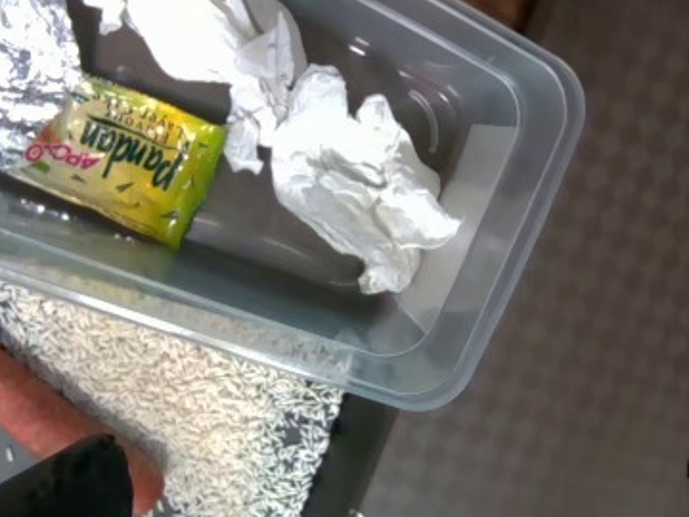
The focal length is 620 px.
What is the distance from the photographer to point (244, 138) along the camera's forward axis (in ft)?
0.873

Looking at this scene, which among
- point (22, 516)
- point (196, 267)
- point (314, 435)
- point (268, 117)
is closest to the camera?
point (22, 516)

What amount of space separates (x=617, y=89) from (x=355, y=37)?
141mm

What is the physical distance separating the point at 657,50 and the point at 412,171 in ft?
0.525

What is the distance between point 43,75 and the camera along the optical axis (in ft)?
0.842

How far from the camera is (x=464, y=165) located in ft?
0.912

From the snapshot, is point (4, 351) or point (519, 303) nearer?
point (4, 351)

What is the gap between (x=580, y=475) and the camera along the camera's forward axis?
0.347m

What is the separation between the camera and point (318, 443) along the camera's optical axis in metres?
0.318

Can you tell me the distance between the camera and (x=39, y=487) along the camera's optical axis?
79 mm

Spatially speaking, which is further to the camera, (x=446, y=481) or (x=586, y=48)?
(x=446, y=481)

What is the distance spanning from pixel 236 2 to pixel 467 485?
26.5 cm

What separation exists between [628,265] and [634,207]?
0.104 ft

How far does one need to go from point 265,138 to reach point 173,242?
0.062m

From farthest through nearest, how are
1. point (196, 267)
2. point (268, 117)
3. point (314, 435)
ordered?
point (314, 435), point (196, 267), point (268, 117)

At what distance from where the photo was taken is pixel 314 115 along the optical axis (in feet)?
0.814

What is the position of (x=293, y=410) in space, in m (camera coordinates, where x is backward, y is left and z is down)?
(-0.313, 0.024, 0.075)

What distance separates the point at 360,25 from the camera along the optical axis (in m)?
0.247

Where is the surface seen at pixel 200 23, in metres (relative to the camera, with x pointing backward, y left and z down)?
(-0.240, 0.054, -0.089)

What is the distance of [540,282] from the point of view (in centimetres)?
32.0

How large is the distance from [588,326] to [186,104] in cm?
23.3

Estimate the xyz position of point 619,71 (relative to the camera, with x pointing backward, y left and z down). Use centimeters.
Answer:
(-30.4, -14.1, -9.6)

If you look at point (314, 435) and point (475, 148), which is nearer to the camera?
point (475, 148)
